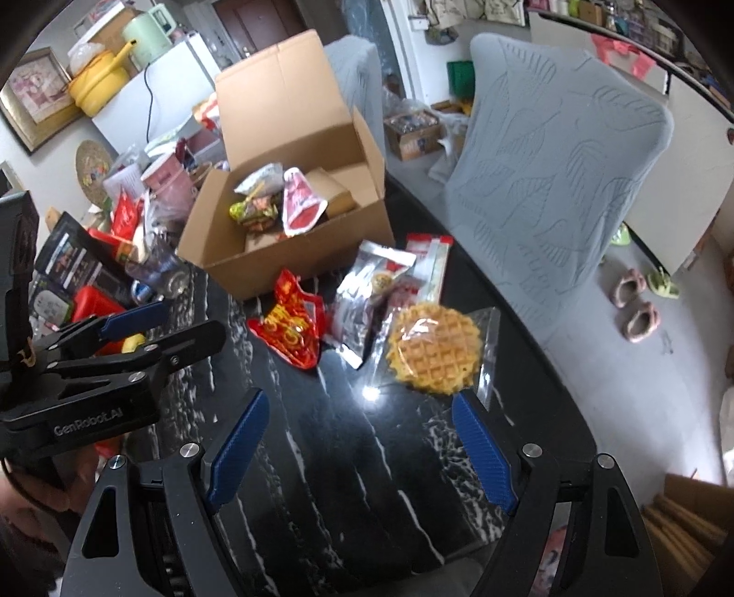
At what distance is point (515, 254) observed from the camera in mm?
524

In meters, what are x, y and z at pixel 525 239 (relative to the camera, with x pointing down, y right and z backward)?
(-0.151, 0.336, -0.494)

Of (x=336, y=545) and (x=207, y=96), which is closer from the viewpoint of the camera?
(x=336, y=545)

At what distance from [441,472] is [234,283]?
12.59 inches

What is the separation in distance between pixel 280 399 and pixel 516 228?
53.7 centimetres

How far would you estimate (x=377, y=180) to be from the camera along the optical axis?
280mm

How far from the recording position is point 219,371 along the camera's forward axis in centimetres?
33.4

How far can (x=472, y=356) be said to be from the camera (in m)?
0.240

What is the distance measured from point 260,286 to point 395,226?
0.642ft

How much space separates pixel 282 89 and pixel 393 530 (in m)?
0.640

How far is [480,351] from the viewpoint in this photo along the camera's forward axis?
24.4 cm

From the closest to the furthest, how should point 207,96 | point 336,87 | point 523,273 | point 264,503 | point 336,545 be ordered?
point 336,545, point 264,503, point 336,87, point 523,273, point 207,96

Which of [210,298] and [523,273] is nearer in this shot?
[210,298]

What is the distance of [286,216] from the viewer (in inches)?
14.74

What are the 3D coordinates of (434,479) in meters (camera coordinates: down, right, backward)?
(0.150, 0.066, -0.218)

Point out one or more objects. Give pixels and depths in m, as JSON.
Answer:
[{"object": "waffle", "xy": [434, 351], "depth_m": 0.246}]

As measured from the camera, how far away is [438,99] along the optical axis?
1.628 m

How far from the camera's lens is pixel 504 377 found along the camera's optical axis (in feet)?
0.795
